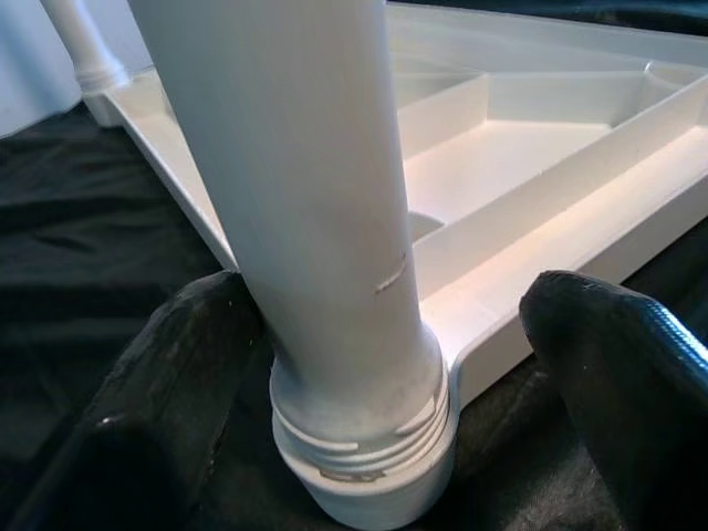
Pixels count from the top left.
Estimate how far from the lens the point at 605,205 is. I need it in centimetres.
I'd say 18.2 centimetres.
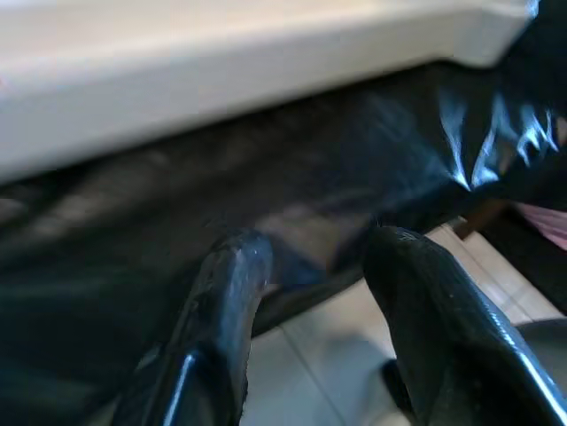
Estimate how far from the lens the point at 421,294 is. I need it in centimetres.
I'd say 7.1 centimetres.
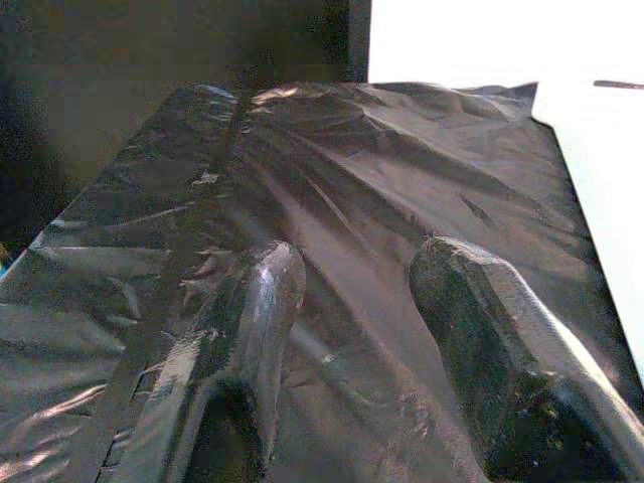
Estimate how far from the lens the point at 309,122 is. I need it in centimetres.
I'd say 46.6 centimetres.
